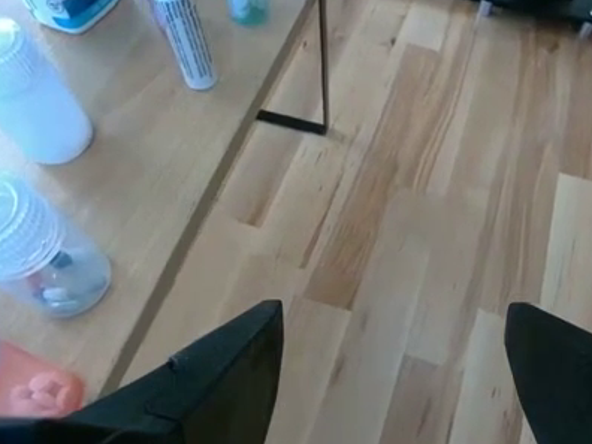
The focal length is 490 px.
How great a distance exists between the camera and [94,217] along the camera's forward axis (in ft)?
0.778

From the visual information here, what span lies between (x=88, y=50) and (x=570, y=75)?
1.366ft

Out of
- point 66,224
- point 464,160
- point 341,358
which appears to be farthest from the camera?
point 464,160

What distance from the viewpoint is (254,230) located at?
0.396 meters

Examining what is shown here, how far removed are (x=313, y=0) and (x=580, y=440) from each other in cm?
30.1

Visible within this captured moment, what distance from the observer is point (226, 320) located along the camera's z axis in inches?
14.23

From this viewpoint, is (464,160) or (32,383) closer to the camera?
(32,383)

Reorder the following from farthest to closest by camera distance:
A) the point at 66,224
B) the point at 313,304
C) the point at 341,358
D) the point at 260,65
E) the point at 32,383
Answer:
the point at 313,304
the point at 341,358
the point at 260,65
the point at 66,224
the point at 32,383

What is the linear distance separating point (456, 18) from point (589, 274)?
30.4cm

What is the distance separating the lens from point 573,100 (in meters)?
0.431

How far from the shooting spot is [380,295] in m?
0.357

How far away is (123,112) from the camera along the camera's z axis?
0.268 m

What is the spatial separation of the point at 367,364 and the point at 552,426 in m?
0.260

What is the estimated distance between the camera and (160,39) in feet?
0.966

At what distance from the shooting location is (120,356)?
20.3 cm

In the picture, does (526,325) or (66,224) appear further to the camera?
(66,224)

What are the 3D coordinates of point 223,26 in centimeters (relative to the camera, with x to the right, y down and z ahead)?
(-4.1, -11.4, 29.6)

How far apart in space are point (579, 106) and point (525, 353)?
0.424 metres

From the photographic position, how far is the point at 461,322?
0.340 meters

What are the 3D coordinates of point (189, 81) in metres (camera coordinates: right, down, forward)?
(-0.055, -0.074, 0.269)

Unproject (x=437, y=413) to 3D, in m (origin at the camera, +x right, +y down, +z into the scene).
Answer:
(0.095, 0.129, 0.311)

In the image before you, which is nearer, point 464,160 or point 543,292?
point 543,292

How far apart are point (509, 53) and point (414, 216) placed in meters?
0.219
